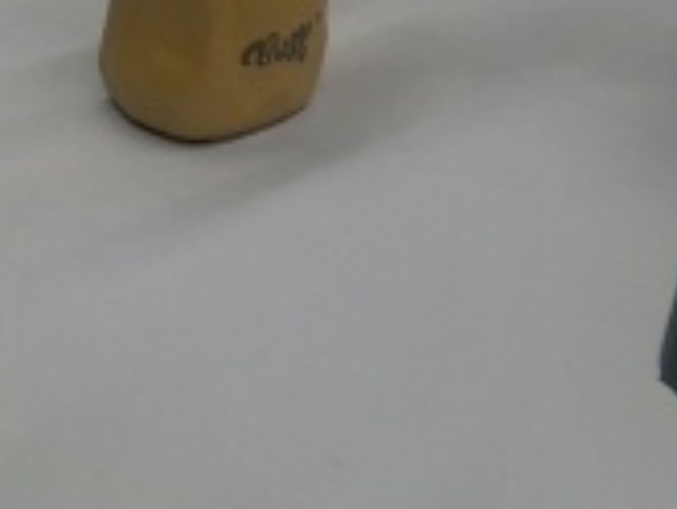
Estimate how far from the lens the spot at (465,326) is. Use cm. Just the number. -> 25.3
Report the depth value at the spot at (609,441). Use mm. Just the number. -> 225
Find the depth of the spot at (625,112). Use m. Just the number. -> 0.387
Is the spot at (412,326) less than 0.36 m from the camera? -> Yep.
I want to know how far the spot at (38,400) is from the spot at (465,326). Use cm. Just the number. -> 11.7
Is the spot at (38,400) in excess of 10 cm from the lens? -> Yep.
